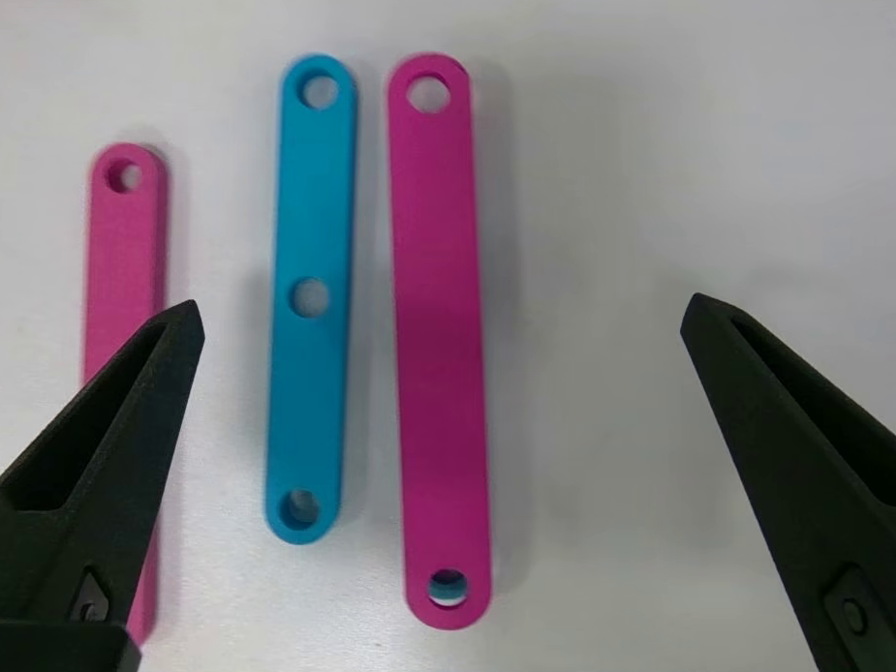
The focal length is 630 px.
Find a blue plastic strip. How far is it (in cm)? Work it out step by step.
Location: (318, 128)
Edge pixels: (301, 543), (321, 55)
Size in pixels = sqrt((321 - 301)^2 + (543 - 55)^2) = 488 px
True size ≈ 11.7 cm
Distance = focal length * true size / size in pixels = 630 * 11.7 / 488 = 15.1 cm
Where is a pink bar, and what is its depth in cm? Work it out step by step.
Location: (430, 136)
Edge pixels: (428, 54), (450, 629)
Size in pixels = sqrt((450 - 428)^2 + (629 - 54)^2) = 575 px
True size ≈ 13.0 cm
Distance = focal length * true size / size in pixels = 630 * 13.0 / 575 = 14.2 cm
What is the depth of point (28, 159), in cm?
16.7
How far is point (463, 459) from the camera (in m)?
0.14
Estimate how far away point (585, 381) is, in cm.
15.1
